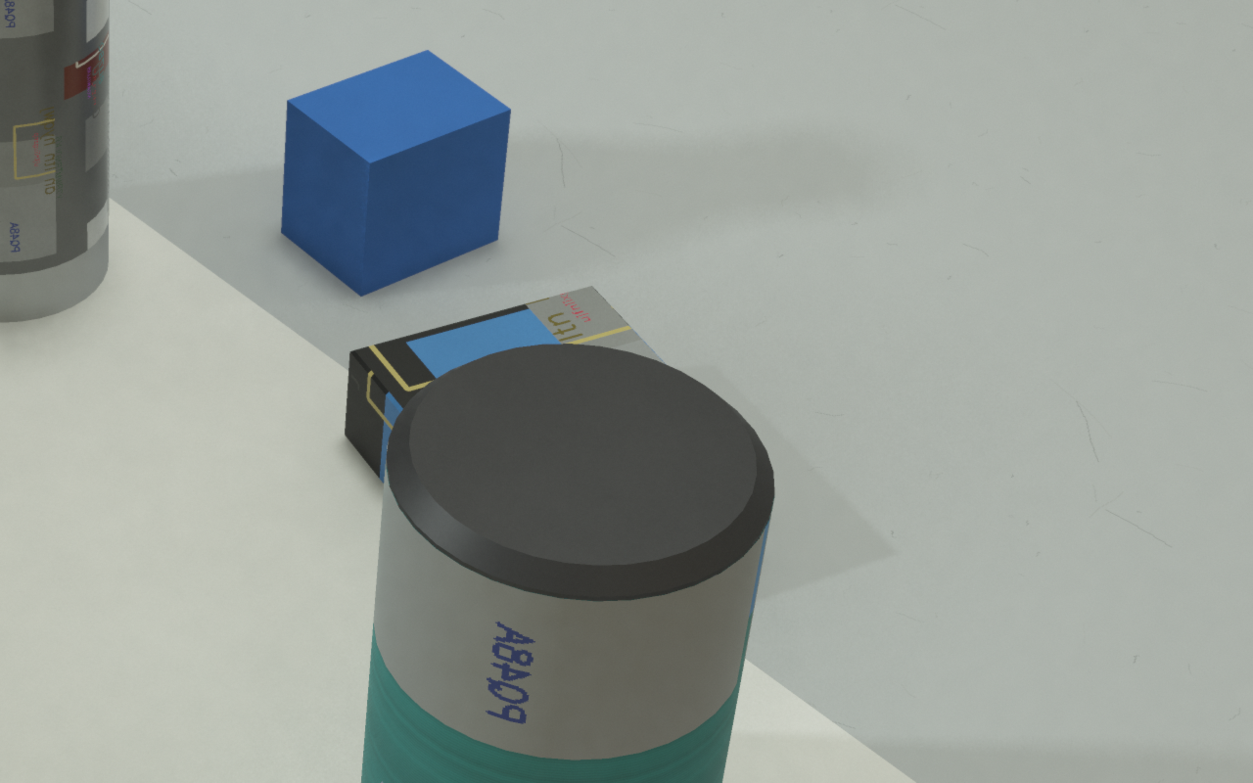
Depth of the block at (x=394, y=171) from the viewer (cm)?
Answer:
75.4 cm
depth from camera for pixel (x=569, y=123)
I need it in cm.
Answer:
84.9 cm
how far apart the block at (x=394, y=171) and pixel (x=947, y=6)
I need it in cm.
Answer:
24.5 cm
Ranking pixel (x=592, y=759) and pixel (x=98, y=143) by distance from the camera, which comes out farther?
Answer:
Pixel (x=98, y=143)
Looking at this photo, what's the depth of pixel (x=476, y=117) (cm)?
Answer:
76.8 cm
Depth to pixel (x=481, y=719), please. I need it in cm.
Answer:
55.0 cm
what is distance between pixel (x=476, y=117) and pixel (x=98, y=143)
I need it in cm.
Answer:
10.0 cm
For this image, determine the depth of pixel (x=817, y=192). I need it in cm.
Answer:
83.5 cm
